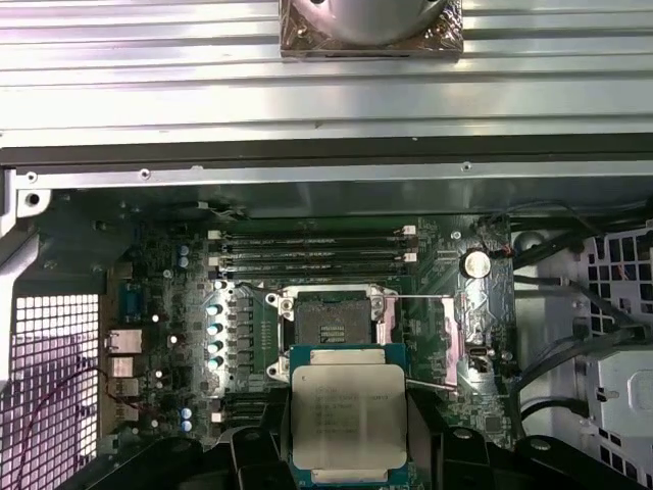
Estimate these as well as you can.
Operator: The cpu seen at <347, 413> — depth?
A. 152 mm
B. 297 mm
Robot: A
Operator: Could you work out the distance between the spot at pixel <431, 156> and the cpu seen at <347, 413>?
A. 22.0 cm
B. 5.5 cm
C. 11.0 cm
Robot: C
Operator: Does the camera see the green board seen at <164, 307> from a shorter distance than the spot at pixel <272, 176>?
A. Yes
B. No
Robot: B
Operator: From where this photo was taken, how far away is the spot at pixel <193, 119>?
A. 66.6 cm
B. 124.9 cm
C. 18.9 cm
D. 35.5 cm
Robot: D
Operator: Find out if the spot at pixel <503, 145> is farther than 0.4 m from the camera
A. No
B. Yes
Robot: A
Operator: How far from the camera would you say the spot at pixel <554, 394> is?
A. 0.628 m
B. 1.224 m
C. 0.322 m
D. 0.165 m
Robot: C
